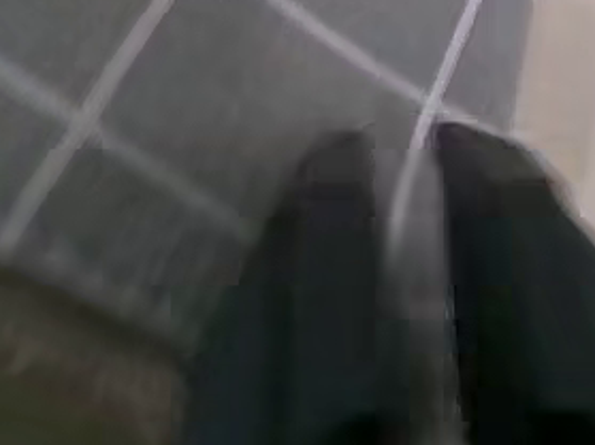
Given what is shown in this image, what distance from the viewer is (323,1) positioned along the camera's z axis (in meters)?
0.110

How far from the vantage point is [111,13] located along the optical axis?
9.4 centimetres

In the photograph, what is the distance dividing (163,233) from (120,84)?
17 mm

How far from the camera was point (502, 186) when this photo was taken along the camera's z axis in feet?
0.252

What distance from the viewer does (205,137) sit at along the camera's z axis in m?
0.092

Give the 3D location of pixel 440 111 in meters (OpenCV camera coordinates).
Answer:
(0.019, -0.015, 0.110)

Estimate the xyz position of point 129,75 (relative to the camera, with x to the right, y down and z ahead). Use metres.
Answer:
(-0.018, -0.016, 0.091)

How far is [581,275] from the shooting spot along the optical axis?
6.9 centimetres

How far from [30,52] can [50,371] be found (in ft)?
0.105

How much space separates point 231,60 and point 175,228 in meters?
0.024

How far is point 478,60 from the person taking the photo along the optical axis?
0.393ft

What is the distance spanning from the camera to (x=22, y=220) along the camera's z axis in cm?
8.0

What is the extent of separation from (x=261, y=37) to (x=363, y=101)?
0.59 inches

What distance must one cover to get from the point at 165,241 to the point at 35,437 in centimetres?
2.2

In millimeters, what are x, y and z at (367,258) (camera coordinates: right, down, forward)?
(6, 3, 70)

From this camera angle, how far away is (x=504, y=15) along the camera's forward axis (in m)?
0.127

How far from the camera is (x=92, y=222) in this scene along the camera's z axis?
8.3 cm
